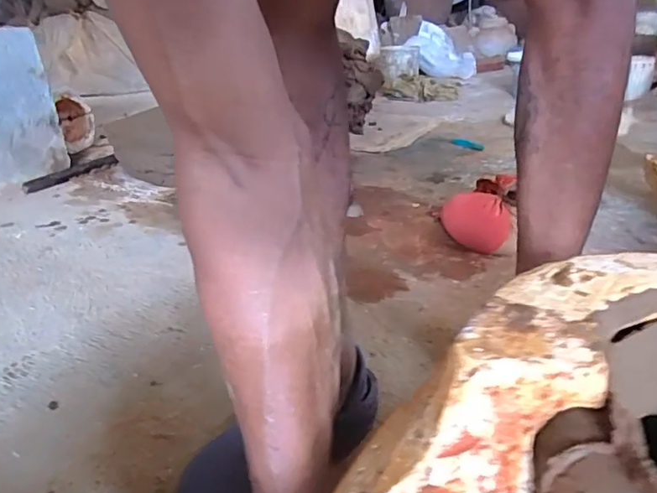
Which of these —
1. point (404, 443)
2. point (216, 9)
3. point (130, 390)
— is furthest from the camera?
point (130, 390)

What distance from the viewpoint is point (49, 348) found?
27.25 inches

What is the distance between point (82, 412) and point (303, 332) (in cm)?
42.7

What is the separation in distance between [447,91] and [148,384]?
171.3 centimetres

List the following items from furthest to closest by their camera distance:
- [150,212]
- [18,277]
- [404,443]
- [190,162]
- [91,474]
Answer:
[150,212] > [18,277] > [91,474] > [190,162] > [404,443]

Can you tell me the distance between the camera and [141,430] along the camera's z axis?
56.9 centimetres

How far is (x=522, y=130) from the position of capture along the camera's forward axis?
1.741 feet

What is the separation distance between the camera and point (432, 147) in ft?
5.06

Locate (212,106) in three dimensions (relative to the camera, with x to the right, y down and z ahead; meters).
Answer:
(-0.056, -0.068, 0.244)

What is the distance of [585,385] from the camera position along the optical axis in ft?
0.51

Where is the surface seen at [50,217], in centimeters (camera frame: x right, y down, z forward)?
(-63.6, -6.7, 112.1)

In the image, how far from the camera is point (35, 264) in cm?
92.5

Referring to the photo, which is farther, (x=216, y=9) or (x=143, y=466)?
(x=143, y=466)

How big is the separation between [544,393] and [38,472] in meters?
0.54

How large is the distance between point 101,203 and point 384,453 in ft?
3.79

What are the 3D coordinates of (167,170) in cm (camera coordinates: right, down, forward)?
(-41.9, -19.8, 130.0)

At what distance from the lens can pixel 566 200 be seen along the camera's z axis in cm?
51.5

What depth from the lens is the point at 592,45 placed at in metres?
0.46

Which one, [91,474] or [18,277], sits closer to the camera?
[91,474]

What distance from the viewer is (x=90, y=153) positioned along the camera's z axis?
5.054 feet

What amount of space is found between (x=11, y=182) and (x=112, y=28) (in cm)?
147.4

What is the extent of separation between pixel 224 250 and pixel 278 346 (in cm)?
6.2

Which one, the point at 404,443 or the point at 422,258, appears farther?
the point at 422,258
